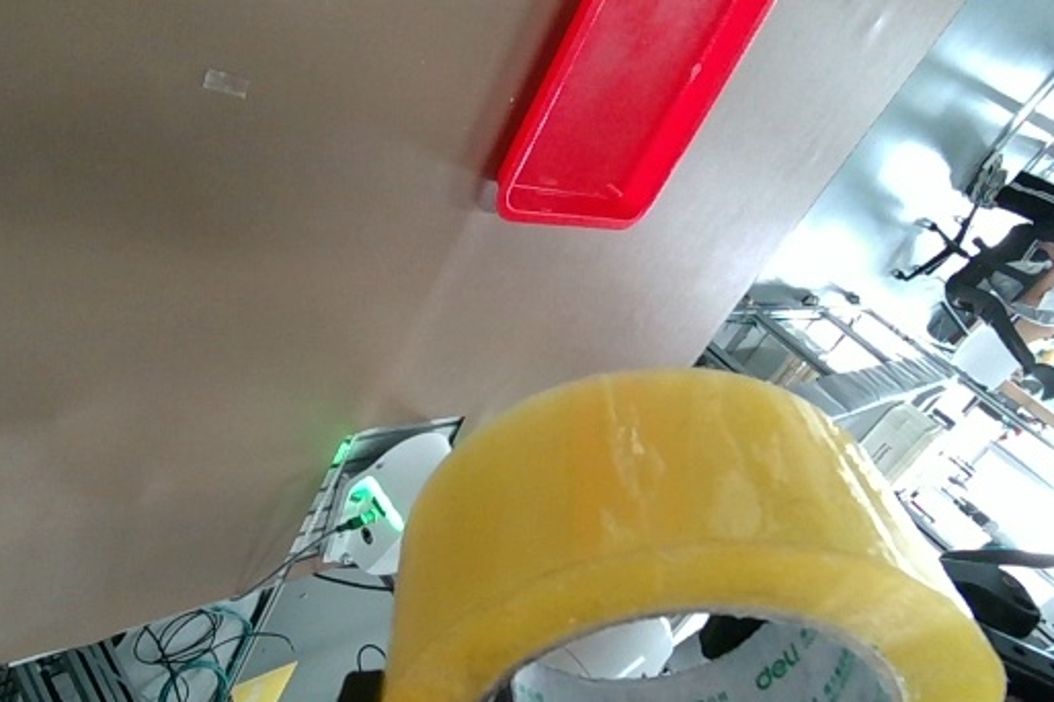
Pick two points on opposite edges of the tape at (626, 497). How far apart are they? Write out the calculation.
Real size ≈ 8.6 cm
Edge pixels: (392, 638), (938, 566)
Apparent size = √((938 - 392)² + (638 - 566)²) = 551 px
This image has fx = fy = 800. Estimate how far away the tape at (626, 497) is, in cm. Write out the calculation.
Distance from the camera = focal length × real size / apparent size = 800 × 8.6 / 551 = 12.5 cm
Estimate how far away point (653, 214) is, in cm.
103.1
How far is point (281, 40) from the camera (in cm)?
53.6
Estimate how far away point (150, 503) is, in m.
0.786
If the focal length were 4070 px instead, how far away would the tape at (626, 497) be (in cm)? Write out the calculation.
Distance from the camera = focal length × real size / apparent size = 4070 × 8.6 / 551 = 63.5 cm
